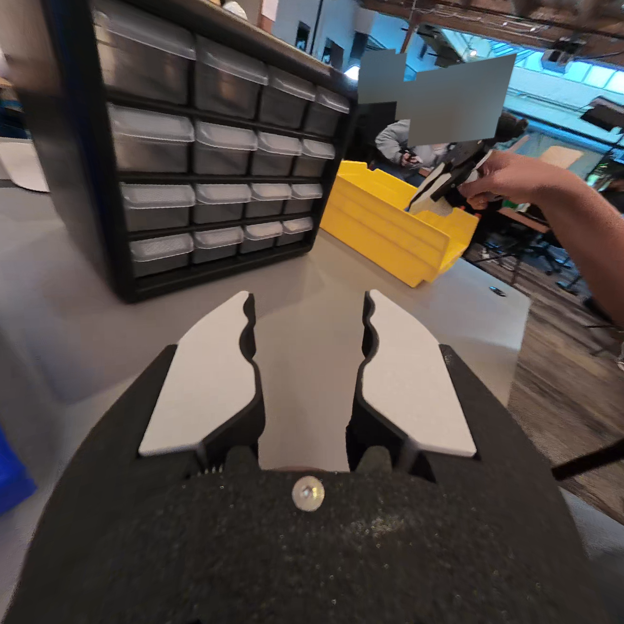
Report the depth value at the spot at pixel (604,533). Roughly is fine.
0.32 m
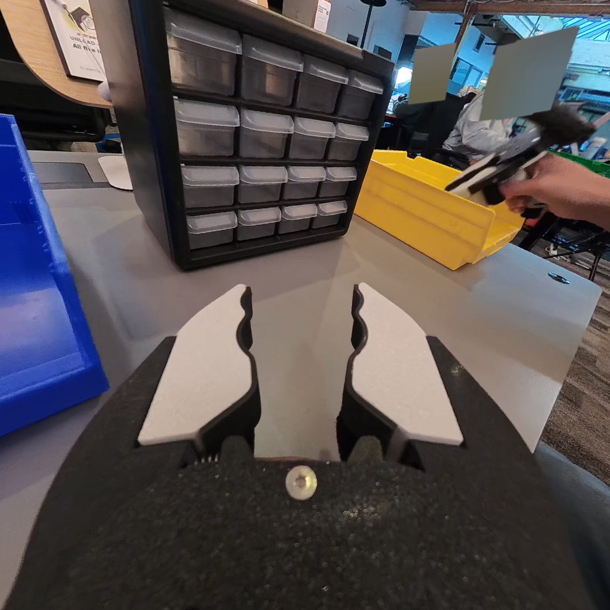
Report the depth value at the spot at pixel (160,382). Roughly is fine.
0.07 m
